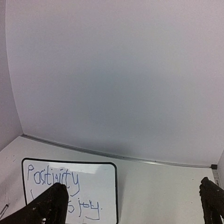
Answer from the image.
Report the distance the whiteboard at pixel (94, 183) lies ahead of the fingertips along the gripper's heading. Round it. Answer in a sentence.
Depth-wise, along the approach, the whiteboard at pixel (94, 183) lies in front of the fingers by 0.23m.
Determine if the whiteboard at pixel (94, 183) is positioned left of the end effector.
Yes.
